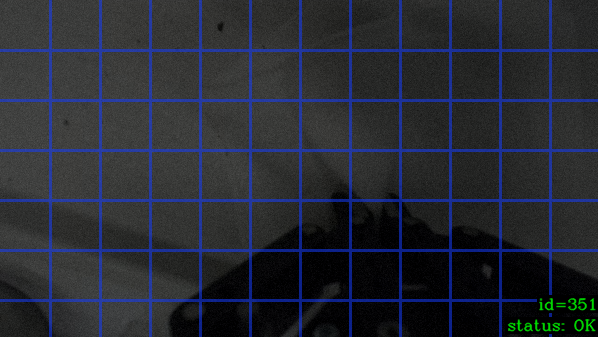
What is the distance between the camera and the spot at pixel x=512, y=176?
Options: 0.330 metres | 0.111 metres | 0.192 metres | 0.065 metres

0.192 metres

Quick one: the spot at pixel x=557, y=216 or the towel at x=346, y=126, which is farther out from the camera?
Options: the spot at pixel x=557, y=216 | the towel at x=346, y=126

the spot at pixel x=557, y=216

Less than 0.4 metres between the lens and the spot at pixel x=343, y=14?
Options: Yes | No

Yes

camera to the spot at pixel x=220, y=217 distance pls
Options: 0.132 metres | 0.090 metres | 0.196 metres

0.196 metres

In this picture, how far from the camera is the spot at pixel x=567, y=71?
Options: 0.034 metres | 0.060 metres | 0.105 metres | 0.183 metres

0.183 metres

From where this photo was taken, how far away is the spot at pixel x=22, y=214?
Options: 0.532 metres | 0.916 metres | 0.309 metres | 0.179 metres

0.179 metres

